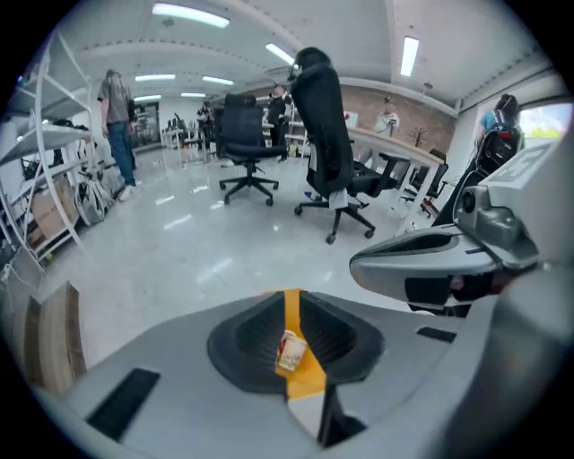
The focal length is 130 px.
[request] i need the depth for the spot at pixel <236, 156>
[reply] approx. 89.7 centimeters
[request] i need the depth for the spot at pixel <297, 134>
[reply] approx. 388.8 centimeters
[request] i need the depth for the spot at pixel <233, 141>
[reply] approx. 119.8 centimeters
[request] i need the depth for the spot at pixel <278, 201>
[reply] approx. 129.5 centimeters
